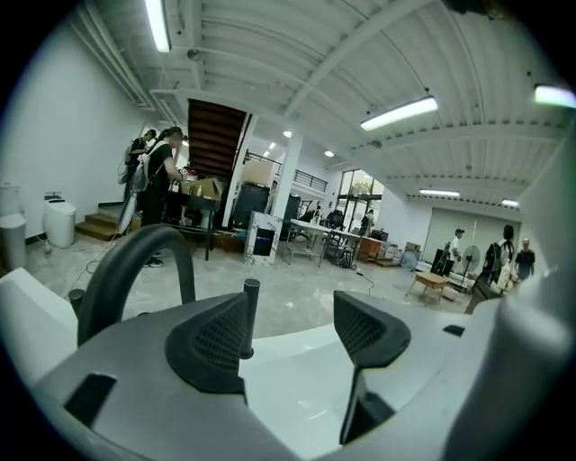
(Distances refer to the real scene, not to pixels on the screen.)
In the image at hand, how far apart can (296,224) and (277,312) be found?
5.332ft

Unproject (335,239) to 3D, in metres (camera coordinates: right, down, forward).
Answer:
(1.094, 0.268, 3.306)

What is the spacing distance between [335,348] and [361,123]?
2.637m

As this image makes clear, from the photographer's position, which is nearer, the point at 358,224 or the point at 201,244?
the point at 201,244

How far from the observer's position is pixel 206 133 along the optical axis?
8.325 ft

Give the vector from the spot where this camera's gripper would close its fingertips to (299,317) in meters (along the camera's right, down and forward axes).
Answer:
(0.066, 0.787, 1.054)

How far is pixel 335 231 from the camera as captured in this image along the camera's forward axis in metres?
3.021

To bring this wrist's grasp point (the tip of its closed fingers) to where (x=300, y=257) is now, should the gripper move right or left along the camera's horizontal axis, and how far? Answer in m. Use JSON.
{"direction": "right", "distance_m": 0.186}

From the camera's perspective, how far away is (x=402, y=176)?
3328mm

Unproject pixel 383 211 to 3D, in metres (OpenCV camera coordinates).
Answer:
(4.155, -0.817, 5.425)

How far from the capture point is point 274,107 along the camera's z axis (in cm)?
205.3

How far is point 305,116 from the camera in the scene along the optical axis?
2301mm

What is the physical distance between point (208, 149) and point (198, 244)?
8.418 feet

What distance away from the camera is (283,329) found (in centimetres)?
96.7

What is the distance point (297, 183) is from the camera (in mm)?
5861

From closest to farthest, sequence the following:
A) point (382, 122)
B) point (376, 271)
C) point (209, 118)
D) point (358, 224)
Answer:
point (382, 122) → point (209, 118) → point (376, 271) → point (358, 224)

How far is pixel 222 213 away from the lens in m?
2.512

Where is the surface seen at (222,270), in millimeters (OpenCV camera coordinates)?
(-898, 541, 1629)

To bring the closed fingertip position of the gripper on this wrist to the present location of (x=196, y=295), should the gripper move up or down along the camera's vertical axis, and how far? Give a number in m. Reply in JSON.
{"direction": "down", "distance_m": 0.566}

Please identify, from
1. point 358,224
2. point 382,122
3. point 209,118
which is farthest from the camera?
point 358,224

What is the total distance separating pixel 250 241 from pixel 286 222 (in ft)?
3.682

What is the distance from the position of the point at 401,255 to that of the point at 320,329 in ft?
18.676

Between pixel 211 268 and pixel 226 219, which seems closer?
pixel 211 268

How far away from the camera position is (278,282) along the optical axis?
1.746 m

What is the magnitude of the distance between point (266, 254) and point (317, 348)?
1898mm

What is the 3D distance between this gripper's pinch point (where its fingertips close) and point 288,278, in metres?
1.923

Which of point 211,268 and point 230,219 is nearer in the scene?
point 211,268
